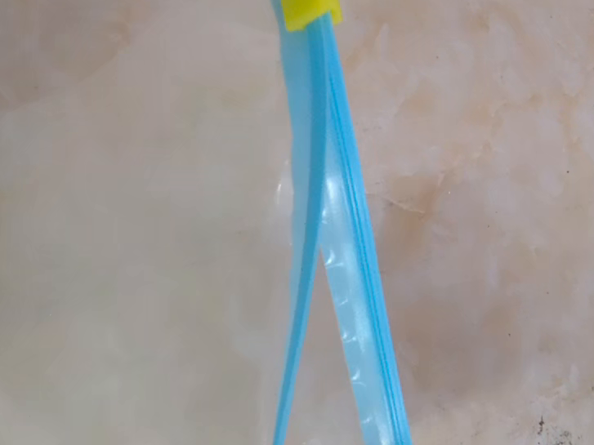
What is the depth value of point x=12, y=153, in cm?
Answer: 19.4 centimetres.
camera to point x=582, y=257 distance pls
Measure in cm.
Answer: 36.0 centimetres.
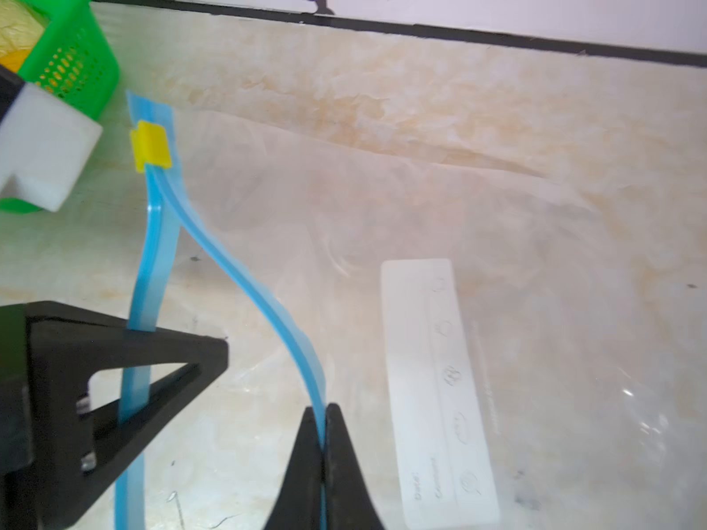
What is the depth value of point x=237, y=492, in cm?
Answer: 22.8 centimetres.
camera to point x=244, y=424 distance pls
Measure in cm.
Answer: 23.9 centimetres.
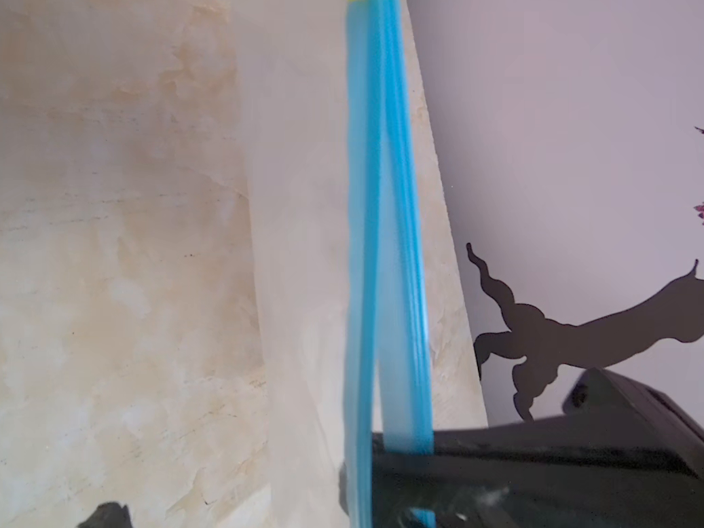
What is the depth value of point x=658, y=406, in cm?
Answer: 14.7 centimetres.
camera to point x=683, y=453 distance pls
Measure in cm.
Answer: 12.1 centimetres.
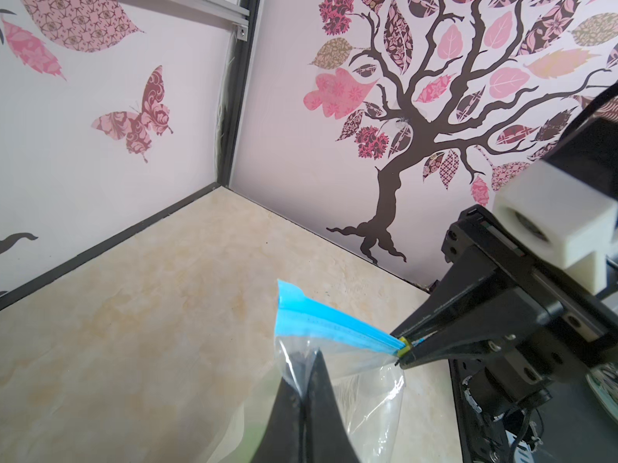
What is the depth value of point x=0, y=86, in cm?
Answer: 30.4 centimetres.
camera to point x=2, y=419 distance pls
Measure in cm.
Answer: 28.6 centimetres.
